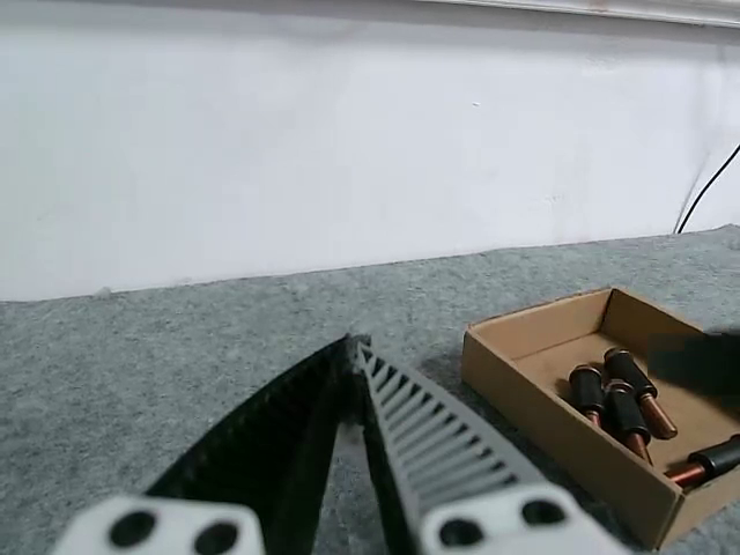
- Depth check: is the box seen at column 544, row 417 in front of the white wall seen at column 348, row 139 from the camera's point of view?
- yep
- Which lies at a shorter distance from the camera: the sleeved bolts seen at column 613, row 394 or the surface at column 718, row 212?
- the sleeved bolts seen at column 613, row 394
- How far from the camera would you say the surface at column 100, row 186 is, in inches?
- 16.1 inches
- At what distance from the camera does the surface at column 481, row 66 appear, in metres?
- 0.473 metres
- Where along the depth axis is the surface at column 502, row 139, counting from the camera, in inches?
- 20.3 inches
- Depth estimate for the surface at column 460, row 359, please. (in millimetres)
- 383 millimetres
